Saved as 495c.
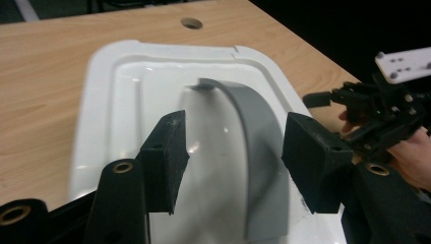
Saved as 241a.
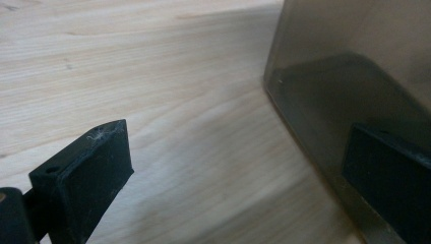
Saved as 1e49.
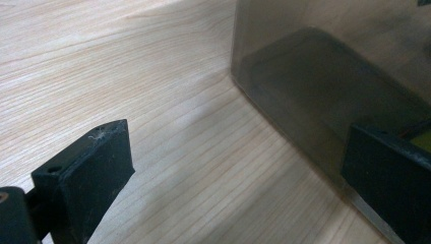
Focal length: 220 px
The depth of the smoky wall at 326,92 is 9.4 centimetres.
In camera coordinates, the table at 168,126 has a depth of 14.0 centimetres.
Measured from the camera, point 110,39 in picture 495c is 39.2 centimetres away.
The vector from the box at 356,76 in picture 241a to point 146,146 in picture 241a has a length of 11.2 centimetres.
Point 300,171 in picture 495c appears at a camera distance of 9.1 centimetres.
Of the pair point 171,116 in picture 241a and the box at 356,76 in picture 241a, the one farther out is point 171,116 in picture 241a.
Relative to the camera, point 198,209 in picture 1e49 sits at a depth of 11.7 centimetres.
